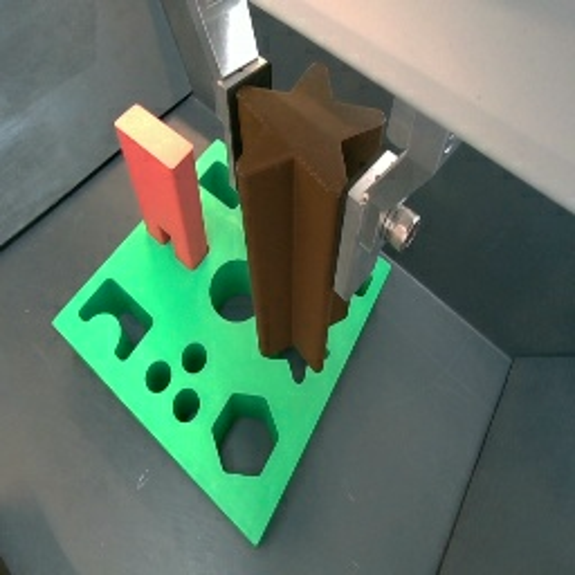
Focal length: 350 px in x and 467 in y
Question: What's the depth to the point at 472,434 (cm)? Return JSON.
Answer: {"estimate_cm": 34.1}

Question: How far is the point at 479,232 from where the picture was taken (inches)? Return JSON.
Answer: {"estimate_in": 13.4}

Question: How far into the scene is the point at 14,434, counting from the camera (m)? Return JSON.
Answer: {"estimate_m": 0.317}

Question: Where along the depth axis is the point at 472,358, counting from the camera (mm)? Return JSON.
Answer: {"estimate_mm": 374}

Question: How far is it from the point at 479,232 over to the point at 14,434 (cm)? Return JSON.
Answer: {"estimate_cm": 46.1}

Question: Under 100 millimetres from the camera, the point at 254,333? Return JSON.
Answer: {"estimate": false}

